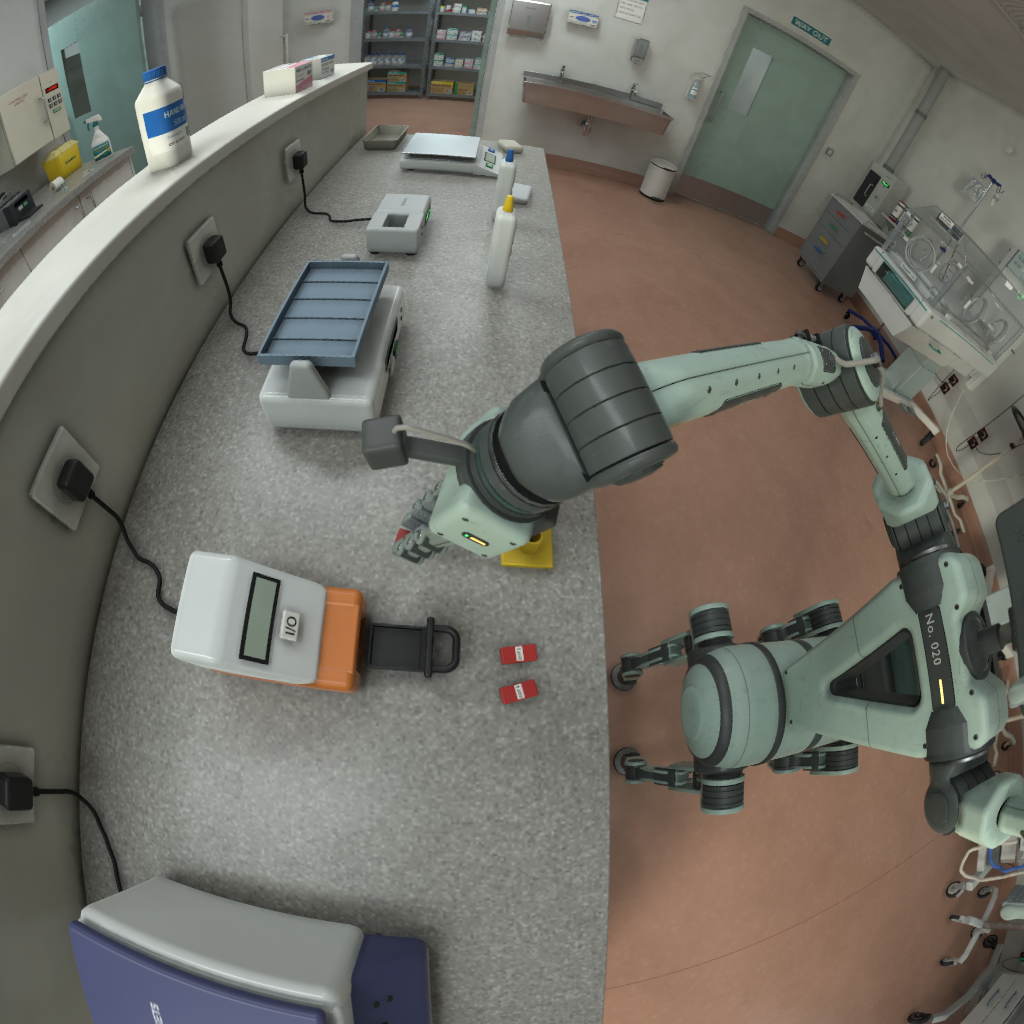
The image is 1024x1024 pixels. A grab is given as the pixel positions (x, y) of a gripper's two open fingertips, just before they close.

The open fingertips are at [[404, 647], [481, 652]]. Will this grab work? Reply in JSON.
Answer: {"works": true}

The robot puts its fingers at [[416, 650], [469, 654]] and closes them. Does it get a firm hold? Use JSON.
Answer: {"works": true}

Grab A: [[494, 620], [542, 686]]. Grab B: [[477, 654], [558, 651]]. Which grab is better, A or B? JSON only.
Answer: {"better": "B", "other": "blocked"}

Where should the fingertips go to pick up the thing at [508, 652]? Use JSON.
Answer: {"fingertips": [[515, 634], [521, 673]]}

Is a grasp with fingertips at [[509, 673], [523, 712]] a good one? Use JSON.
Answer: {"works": true}

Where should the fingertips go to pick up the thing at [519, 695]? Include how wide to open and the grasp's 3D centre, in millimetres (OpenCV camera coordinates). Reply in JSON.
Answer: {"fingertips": [[513, 673], [524, 711]], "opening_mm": 42, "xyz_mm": [7, 185, 437]}

